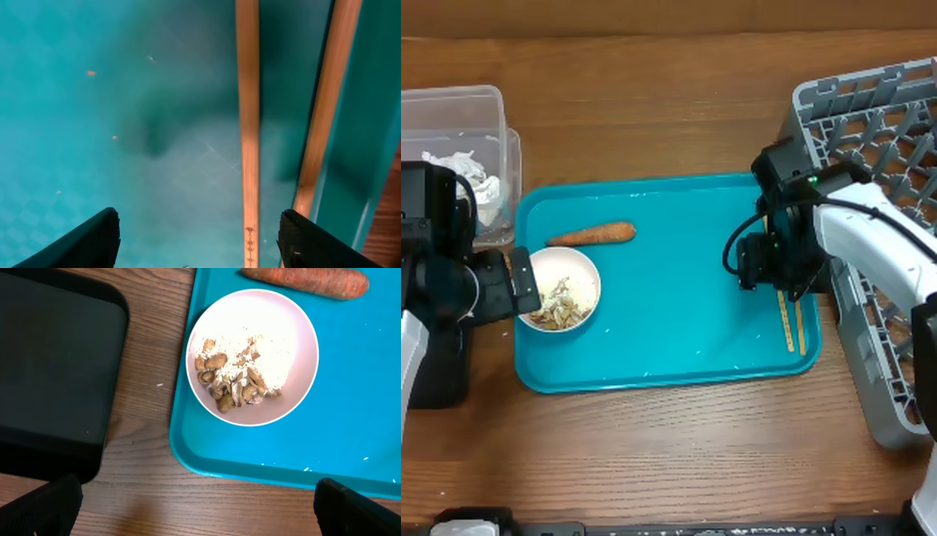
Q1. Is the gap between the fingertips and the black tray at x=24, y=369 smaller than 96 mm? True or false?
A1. False

